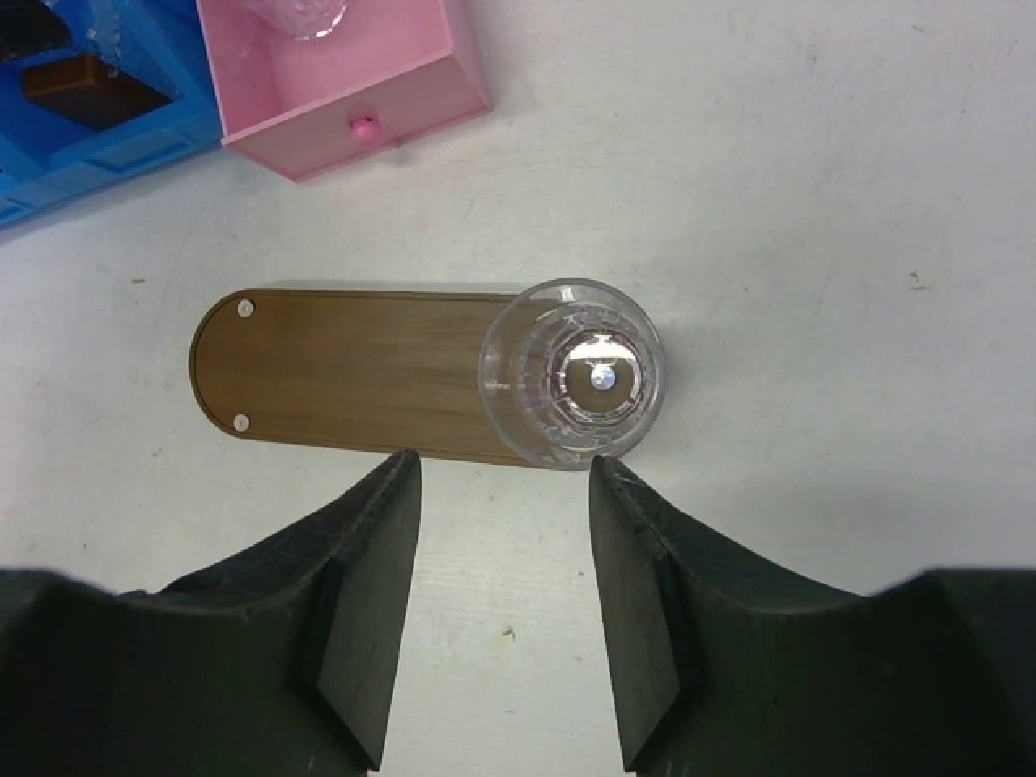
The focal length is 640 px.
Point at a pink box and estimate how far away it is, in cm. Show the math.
Pixel: (314, 106)
Opposite edges: (216, 89), (484, 89)
Apparent span = 484 - 216 = 268 px
True span ≈ 16.1 cm
Depth = focal length × true span / apparent span = 640 × 16.1 / 268 = 38.4 cm
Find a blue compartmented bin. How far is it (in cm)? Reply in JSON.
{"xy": [55, 161], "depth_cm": 43.1}
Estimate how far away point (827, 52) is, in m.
0.356
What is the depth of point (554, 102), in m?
0.397
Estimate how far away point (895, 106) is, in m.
0.347
